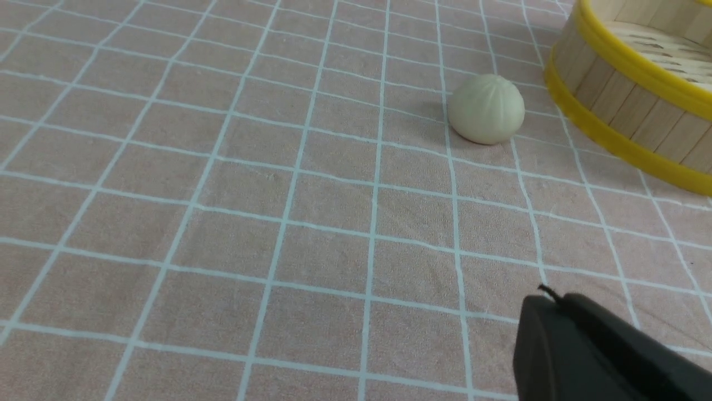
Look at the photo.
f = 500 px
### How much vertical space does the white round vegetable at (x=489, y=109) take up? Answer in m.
Around 0.036 m

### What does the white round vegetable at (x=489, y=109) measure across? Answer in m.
Around 0.047 m

